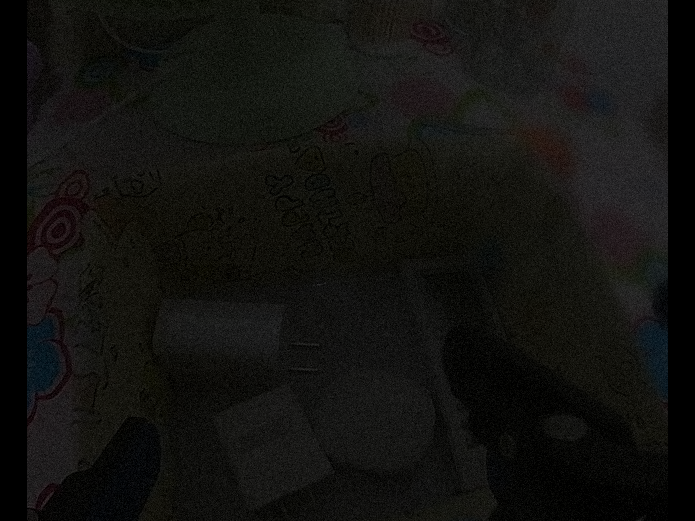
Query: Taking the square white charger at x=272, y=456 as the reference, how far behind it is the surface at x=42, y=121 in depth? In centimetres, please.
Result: 16.1 centimeters, approximately.
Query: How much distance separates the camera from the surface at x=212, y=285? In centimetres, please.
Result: About 23.9 centimeters from the camera.
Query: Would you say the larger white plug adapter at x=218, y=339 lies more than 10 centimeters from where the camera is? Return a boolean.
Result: True
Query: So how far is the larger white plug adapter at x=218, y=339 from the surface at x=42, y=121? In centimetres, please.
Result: My estimate is 30.7 centimeters.
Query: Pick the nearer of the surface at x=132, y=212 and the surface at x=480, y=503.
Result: The surface at x=480, y=503 is closest.
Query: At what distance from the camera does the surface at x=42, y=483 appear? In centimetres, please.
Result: Maybe 19.1 centimeters.
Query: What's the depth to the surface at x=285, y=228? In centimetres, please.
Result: That's 21.6 centimeters.
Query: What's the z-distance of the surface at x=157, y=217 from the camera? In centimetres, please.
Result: The surface at x=157, y=217 sits about 19.2 centimeters away.
